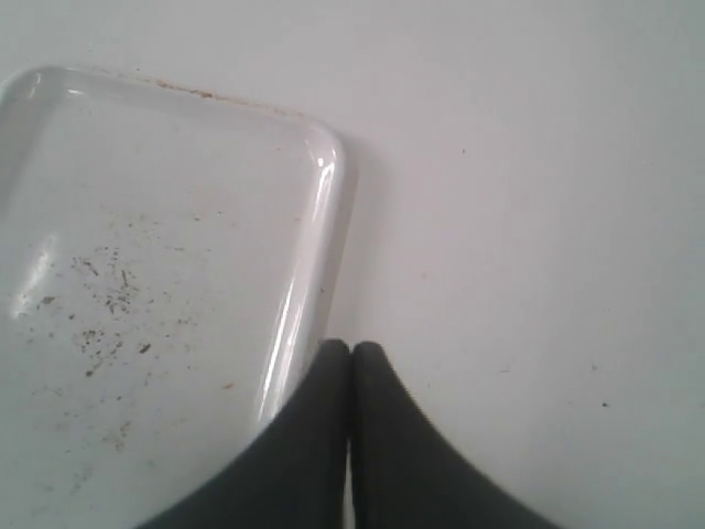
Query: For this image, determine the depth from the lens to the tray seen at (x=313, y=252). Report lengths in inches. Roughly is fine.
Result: roughly 12 inches
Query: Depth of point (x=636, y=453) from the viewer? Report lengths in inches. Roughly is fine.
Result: roughly 11 inches
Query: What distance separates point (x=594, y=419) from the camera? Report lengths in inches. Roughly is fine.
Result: roughly 11 inches
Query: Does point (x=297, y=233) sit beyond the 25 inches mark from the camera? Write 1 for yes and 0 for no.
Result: 0
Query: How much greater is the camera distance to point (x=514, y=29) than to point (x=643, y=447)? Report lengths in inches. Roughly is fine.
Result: roughly 3 inches
